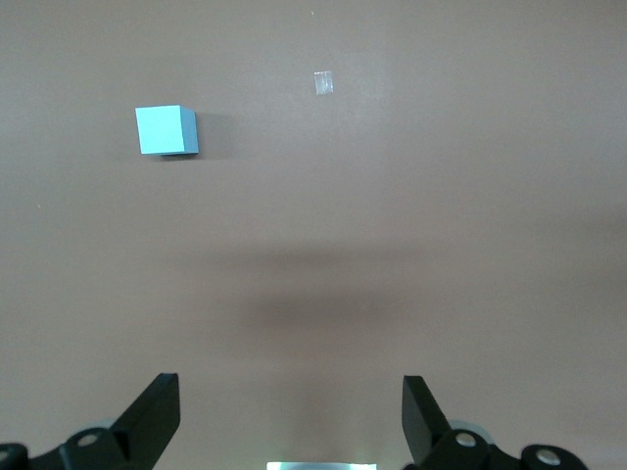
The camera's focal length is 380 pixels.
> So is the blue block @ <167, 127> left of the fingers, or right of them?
Left
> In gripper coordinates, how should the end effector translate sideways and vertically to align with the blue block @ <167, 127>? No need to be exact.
19 centimetres left and 18 centimetres up
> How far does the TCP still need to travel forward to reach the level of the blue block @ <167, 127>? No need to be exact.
~35 centimetres
